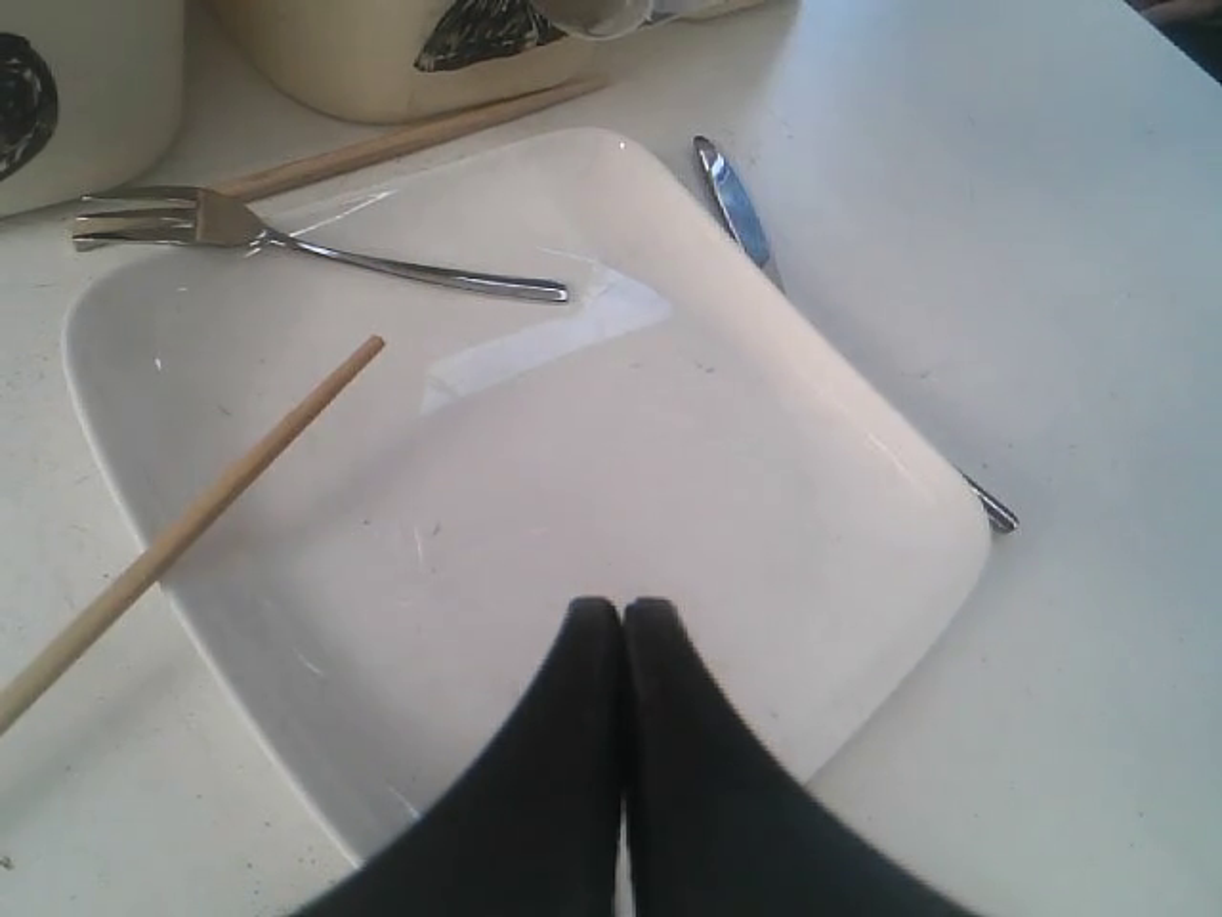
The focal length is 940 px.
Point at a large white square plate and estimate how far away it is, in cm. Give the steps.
Location: (629, 461)
Edge pixels: (165, 589), (883, 398)
Apparent span = sqrt((883 - 165)^2 + (589 - 398)^2) = 743 px
True span ≈ 24.4 cm
Depth = focal length * true span / apparent span = 940 * 24.4 / 743 = 30.9 cm
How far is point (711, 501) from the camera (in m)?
0.31
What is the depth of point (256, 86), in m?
0.37
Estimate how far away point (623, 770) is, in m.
0.09
